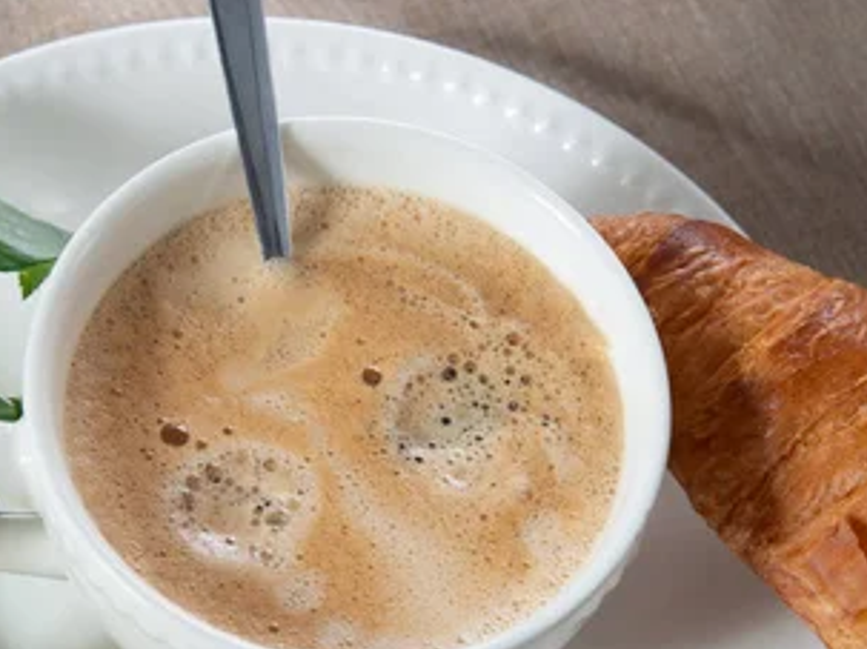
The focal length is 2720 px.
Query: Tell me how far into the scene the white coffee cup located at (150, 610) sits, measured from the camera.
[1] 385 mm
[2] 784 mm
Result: 1
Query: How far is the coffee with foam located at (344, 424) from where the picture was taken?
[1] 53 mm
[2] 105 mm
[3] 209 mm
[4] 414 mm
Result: 4
